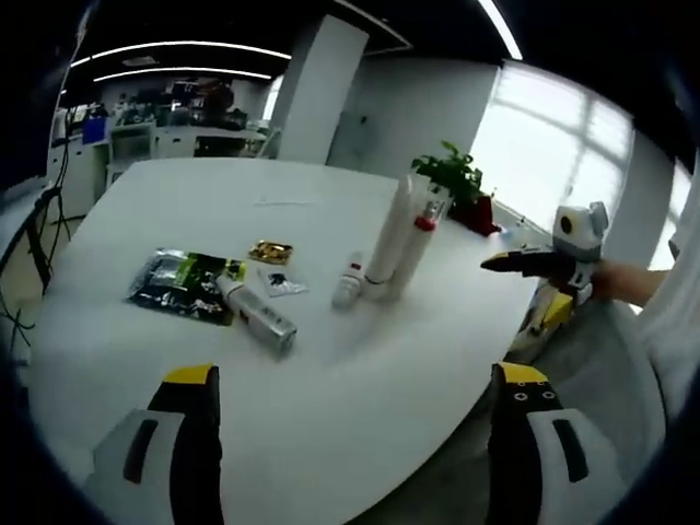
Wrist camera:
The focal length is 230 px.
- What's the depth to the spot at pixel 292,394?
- 7.2 in.
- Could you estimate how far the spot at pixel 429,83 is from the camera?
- 88.5 in.
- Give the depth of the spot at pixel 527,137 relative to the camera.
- 64.5 in.
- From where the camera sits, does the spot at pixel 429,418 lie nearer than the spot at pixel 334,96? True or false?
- True.
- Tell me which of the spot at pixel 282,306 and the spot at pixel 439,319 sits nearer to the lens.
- The spot at pixel 282,306.
